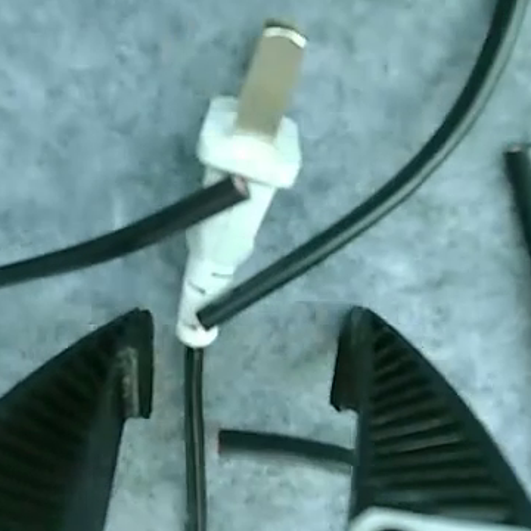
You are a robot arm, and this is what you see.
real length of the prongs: 1.8cm
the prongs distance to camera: 10.6cm
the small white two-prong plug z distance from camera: 10.7cm
